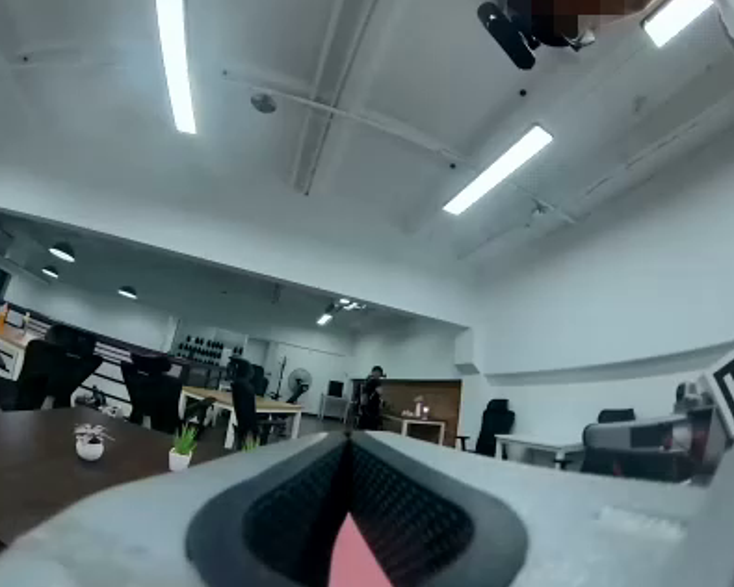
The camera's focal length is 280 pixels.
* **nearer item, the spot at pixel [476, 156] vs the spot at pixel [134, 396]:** the spot at pixel [134, 396]
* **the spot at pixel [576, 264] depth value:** 8.7 feet
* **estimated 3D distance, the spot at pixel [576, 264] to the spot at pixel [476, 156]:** 5.1 feet
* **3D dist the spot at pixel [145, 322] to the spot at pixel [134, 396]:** 9.5 feet
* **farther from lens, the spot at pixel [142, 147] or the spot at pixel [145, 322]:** the spot at pixel [145, 322]
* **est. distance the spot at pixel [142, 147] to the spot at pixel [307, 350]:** 13.0 feet
